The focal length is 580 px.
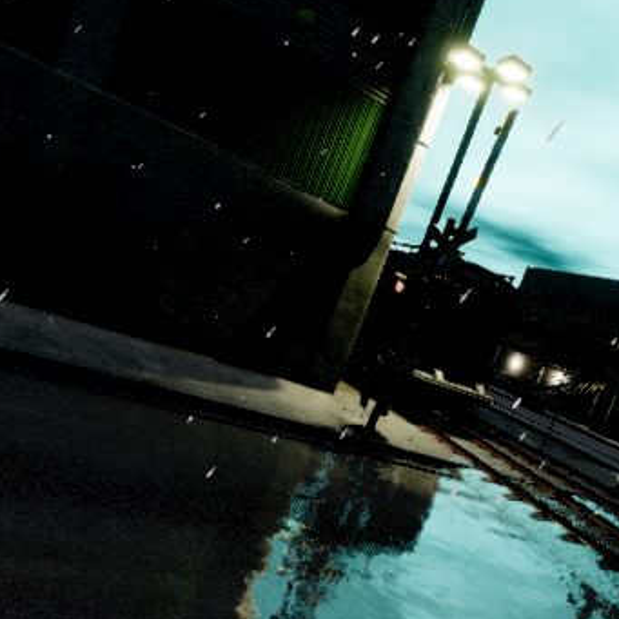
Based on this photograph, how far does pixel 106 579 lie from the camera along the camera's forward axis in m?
4.81

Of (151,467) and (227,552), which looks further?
(151,467)

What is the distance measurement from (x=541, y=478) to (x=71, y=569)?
42.0 ft

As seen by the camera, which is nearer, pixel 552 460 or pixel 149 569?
pixel 149 569

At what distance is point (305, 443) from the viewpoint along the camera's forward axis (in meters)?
11.4

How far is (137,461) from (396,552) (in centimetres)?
364

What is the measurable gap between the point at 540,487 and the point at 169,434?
1014cm

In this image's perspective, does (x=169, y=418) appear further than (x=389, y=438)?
No

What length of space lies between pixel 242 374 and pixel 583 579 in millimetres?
8916

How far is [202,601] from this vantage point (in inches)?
194

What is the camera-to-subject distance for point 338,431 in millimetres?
12167

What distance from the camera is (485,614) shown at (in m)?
6.53

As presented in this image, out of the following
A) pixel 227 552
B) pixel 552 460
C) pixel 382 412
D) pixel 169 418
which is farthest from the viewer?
pixel 552 460

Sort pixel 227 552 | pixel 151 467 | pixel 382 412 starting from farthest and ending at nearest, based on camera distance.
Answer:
pixel 382 412 → pixel 151 467 → pixel 227 552

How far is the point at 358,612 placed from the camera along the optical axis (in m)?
5.61

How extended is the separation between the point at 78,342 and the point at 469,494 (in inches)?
341

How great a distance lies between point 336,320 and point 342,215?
2.88 meters

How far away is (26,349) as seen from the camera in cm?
990

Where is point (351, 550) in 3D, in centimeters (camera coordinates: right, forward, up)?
(54, 704, -307)

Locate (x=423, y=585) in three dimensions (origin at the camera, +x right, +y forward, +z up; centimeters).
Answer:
(141, 675, -341)

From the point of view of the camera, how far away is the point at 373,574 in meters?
6.58

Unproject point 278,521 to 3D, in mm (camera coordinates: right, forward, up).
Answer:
(-378, 7176, -2725)

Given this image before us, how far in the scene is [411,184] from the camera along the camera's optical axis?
649 inches
